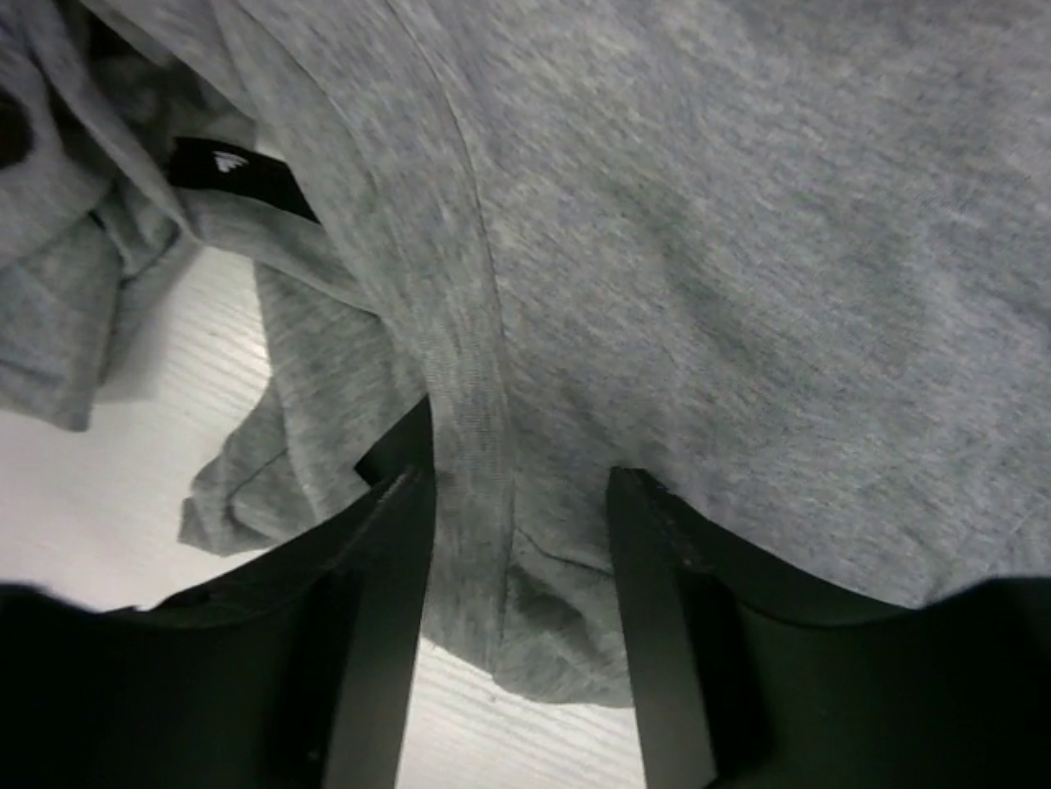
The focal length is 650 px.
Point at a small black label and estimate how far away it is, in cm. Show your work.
Position in the image: (202, 163)
Edge pixels: (241, 194), (252, 151)
Span in the image = √((252 − 241)² + (194 − 151)²) = 44 px
True span ≈ 1.0 cm
Distance from the camera = focal length × true span ÷ span in the image = 650 × 1.0 ÷ 44 = 14.8 cm
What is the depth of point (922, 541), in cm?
15.8
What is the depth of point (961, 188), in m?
0.134
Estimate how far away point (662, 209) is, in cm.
14.0
